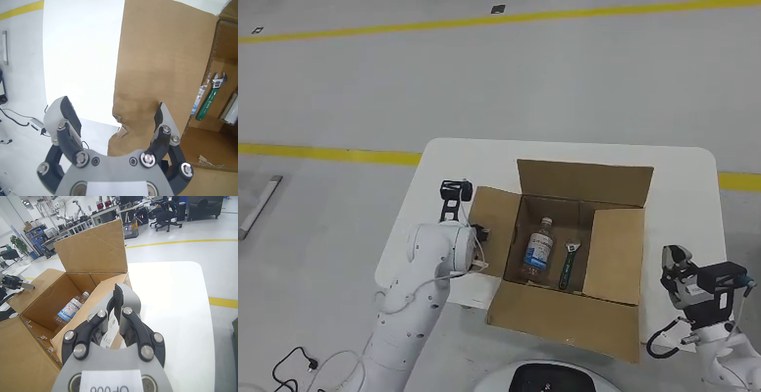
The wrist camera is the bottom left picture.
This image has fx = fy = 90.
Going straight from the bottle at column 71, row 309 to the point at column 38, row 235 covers 6.41m.
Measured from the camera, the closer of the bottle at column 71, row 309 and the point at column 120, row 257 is the point at column 120, row 257.
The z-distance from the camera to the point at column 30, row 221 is 4.19m.
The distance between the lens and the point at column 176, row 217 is 2.18m.
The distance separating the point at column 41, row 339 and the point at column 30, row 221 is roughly 6.93m.
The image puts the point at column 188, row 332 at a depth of 0.24m.
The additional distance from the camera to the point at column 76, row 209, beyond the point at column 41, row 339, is 4.18m.
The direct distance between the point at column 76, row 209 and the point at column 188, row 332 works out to 6.42m.
